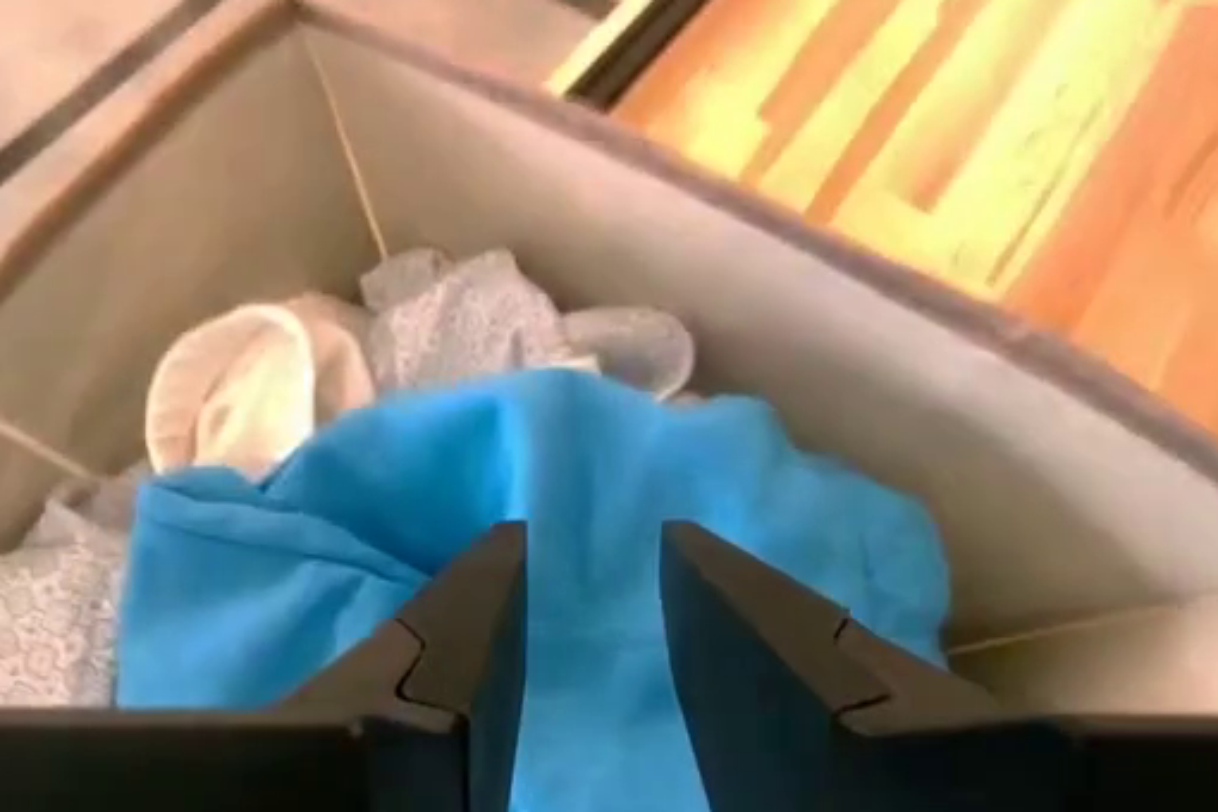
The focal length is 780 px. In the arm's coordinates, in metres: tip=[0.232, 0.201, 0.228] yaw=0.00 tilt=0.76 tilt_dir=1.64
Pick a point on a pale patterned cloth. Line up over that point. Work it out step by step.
Pale patterned cloth: at (5, 641)
Where the gripper would land: (597, 691)
Offset right in the image ≈ -0.147 m
Offset up in the image ≈ 0.000 m
Image right, in the arm's axes = (cos(yaw), sin(yaw)) = (cos(0.00), sin(0.00)) = (1.000, 0.000)
Image up, in the arm's axes = (-sin(yaw), cos(yaw)) = (0.000, 1.000)
Move = offset right × image right + offset up × image up = -0.147 × (1.000, 0.000) + 0.000 × (0.000, 1.000) = (-0.147, 0.000) m
Goal = tip + move = (0.232, 0.201) + (-0.147, 0.000) = (0.085, 0.201) m
Length of the move = √((-0.147)² + 0.000²) = 0.147 m
Lined up before the move (within 0.02 m)? 0.147 ≥ 0.02, so no
